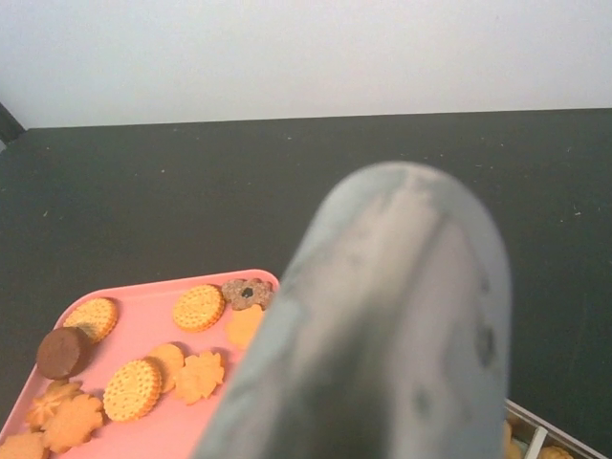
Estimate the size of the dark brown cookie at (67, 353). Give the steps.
Real span ≈ 4.4 cm
Edges: (37, 353), (90, 353)
Apparent span = 90 - 37 = 53 px
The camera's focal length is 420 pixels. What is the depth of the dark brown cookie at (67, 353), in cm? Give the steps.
Distance = focal length * real span / apparent span = 420 * 4.4 / 53 = 34.9 cm
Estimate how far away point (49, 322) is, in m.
0.41
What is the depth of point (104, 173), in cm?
56.7
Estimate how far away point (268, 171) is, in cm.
51.8
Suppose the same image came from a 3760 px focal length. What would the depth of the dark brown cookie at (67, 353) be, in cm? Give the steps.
Distance = focal length * real span / apparent span = 3760 * 4.4 / 53 = 312.2 cm
